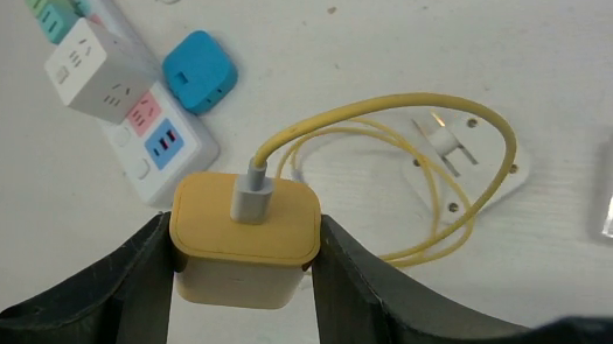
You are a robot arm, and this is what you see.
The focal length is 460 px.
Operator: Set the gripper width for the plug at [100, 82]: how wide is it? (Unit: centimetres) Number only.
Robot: 8.0
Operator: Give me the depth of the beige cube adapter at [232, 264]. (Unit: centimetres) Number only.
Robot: 12.8
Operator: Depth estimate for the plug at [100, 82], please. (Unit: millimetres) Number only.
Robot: 376
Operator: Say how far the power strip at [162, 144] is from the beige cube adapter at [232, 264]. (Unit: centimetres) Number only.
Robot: 27.9
